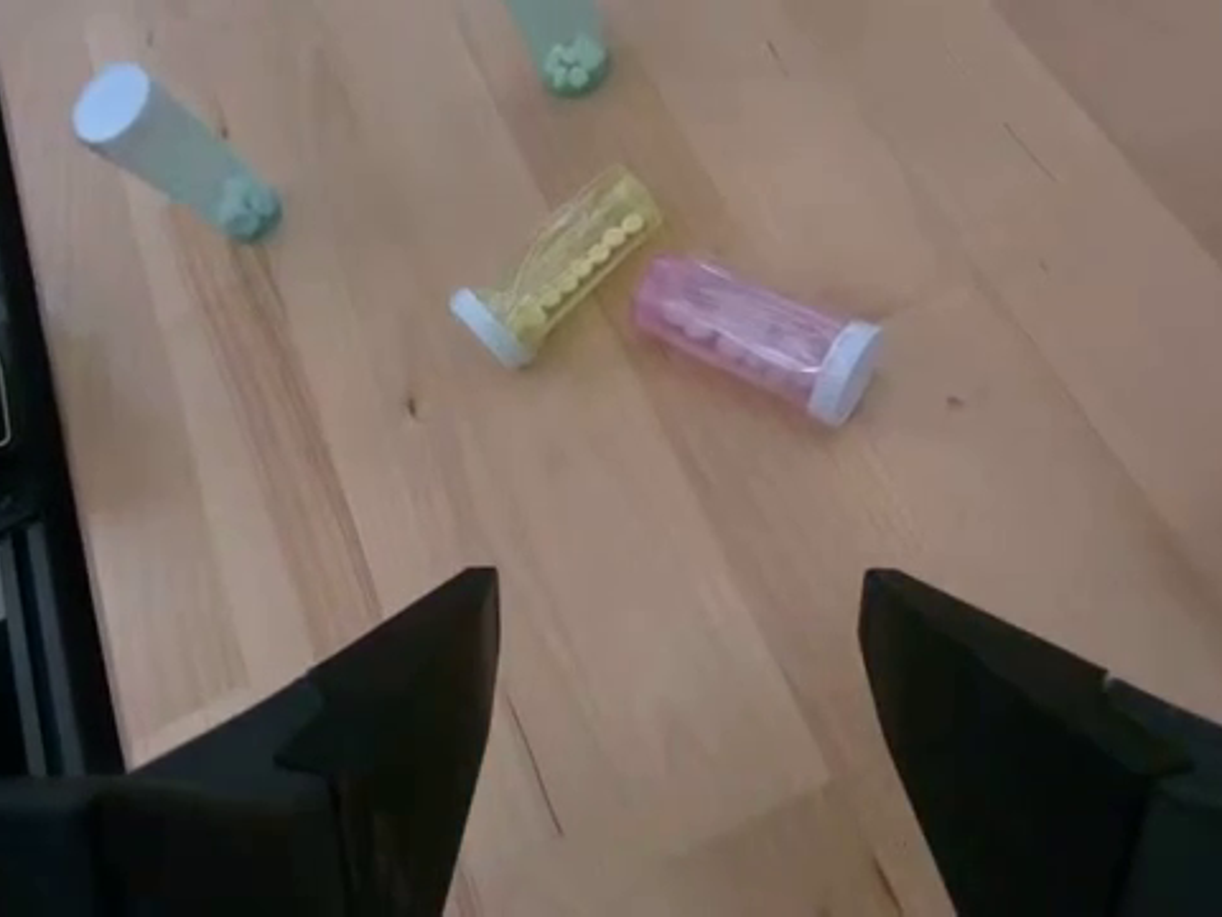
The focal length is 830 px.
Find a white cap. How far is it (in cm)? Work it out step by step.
Location: (854, 355)
Edges: (824, 422), (866, 323)
Apparent span = √((866 - 824)² + (422 - 323)²) = 108 px
Actual span ≈ 2.6 cm
Depth = focal length × actual span / apparent span = 830 × 2.6 / 108 = 20.0 cm
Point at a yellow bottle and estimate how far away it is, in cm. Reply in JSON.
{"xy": [599, 227], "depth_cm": 24.4}
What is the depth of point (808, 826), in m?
0.19
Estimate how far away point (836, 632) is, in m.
0.20
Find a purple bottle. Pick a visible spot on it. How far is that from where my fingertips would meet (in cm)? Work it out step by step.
Where the fingertips would meet: at (698, 601), depth ≈ 10.9 cm
Purple bottle: at (803, 352), depth ≈ 20.4 cm
Forward = object depth - fingertip depth = 20.4 - 10.9 = 9.5 cm
Right of the fingertips ≈ 3.5 cm
Down from the fingertips ≈ -4.5 cm
Straight-line distance = √(forward² + right² + down²) = √(9.5² + 3.5² + (-4.5)²) = 11.1 cm
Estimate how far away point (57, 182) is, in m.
0.32
